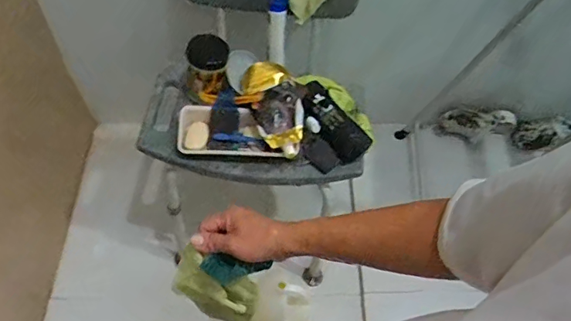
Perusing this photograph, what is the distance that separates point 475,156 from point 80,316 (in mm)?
1283

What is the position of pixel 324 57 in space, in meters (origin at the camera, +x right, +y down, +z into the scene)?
(0.109, -0.286, 1.349)

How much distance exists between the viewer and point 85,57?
1.445 metres

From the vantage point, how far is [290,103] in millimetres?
1080

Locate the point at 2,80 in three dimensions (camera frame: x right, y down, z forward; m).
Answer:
(-0.754, -0.214, 1.319)

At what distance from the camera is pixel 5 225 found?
4.340 feet

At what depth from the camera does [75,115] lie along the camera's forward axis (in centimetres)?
151.9

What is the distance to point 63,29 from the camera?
138.0 cm

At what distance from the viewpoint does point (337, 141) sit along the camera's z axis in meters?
1.091

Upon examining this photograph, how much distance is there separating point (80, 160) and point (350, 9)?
0.951 meters

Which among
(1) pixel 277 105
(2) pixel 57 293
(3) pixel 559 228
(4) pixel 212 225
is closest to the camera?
(3) pixel 559 228

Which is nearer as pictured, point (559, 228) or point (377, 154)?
point (559, 228)

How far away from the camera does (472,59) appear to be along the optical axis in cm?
137.4

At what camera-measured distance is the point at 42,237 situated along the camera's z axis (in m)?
1.401

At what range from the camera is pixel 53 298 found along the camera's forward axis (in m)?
1.338

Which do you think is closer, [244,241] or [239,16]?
[244,241]

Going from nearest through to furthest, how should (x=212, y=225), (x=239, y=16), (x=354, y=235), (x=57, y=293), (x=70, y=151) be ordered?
(x=354, y=235)
(x=212, y=225)
(x=239, y=16)
(x=57, y=293)
(x=70, y=151)

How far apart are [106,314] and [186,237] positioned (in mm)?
281

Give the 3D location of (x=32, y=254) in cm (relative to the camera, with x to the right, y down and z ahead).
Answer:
(-71.4, 26.6, 137.6)

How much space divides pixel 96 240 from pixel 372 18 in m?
0.961

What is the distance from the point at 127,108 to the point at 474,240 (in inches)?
53.18

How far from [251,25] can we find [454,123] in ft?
2.555

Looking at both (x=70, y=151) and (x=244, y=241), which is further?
(x=70, y=151)
